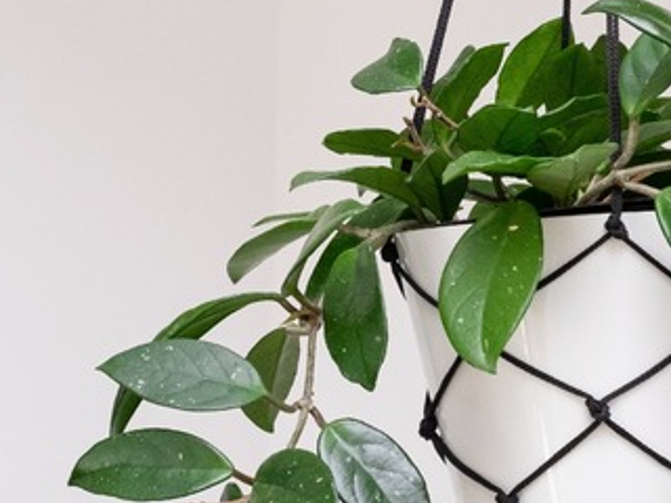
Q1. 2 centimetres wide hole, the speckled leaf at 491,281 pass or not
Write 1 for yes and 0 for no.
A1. 0

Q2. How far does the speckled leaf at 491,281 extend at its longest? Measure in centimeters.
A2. 6.5 centimetres

